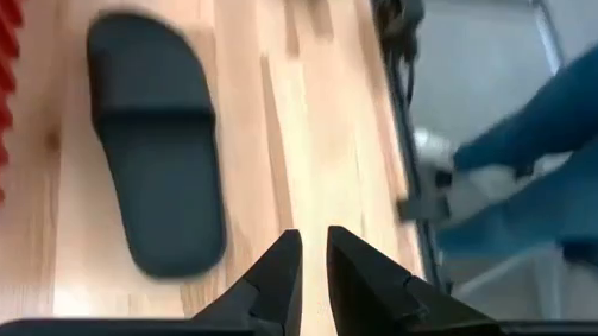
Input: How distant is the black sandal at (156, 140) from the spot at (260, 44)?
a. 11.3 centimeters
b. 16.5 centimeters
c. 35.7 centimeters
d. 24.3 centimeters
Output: b.
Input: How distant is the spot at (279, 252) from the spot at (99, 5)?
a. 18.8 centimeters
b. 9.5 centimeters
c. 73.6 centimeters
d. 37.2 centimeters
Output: d.
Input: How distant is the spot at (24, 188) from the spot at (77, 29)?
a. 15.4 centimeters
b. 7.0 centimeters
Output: a.
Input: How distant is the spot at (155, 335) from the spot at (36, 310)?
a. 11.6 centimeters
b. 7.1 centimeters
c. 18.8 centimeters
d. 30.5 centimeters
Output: d.
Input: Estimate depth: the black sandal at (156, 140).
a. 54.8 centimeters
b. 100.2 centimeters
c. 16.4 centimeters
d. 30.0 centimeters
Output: d.
